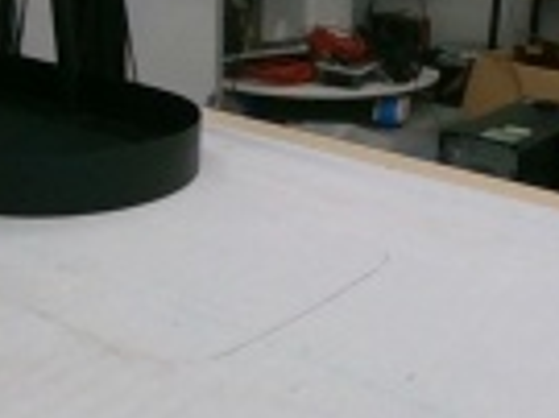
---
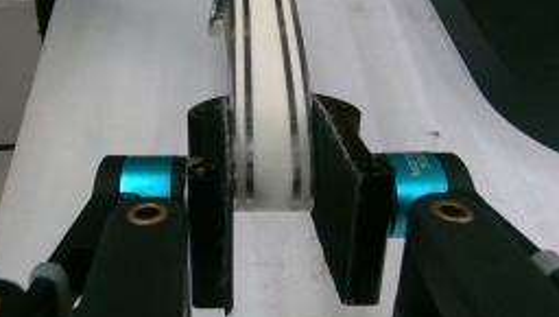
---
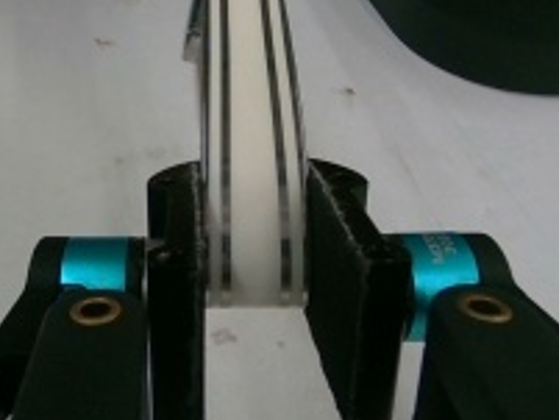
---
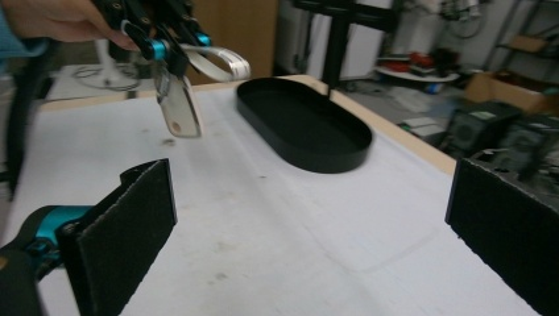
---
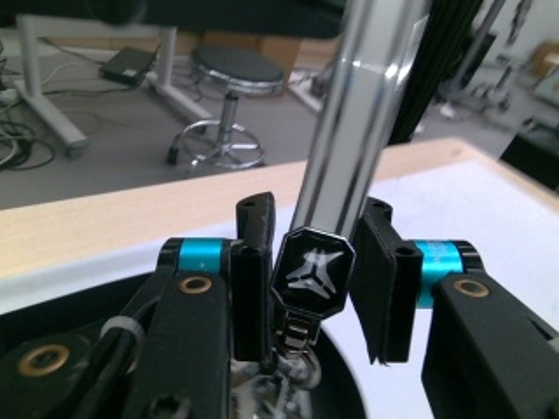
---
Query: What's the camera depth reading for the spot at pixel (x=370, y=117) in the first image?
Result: 3.149 m
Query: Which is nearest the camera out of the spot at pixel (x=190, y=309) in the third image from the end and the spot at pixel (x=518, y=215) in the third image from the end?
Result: The spot at pixel (x=190, y=309) in the third image from the end
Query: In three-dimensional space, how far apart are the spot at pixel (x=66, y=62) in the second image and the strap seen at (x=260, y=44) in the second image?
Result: 0.265 m
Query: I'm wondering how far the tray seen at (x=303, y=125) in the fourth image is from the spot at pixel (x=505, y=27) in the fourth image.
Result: 3.117 m
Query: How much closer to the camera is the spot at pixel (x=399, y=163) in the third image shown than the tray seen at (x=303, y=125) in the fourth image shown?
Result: 0.211 m
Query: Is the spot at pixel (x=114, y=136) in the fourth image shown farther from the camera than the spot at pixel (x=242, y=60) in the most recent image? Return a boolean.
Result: False
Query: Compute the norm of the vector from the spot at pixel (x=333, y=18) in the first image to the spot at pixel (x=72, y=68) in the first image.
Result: 2.893 m
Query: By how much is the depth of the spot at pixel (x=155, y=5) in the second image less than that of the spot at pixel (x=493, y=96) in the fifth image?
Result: 3.257 m
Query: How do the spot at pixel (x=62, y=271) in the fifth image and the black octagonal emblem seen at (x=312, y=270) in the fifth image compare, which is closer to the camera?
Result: The black octagonal emblem seen at (x=312, y=270) in the fifth image
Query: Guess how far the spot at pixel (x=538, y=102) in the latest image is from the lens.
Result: 4.250 m
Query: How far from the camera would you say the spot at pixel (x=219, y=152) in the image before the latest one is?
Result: 0.406 m
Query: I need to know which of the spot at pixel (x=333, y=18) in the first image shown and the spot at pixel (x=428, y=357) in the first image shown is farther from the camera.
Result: The spot at pixel (x=333, y=18) in the first image shown
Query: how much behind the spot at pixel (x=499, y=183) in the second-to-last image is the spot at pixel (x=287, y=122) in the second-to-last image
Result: 0.426 m
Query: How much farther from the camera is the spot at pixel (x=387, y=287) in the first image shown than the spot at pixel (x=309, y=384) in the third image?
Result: 0.147 m
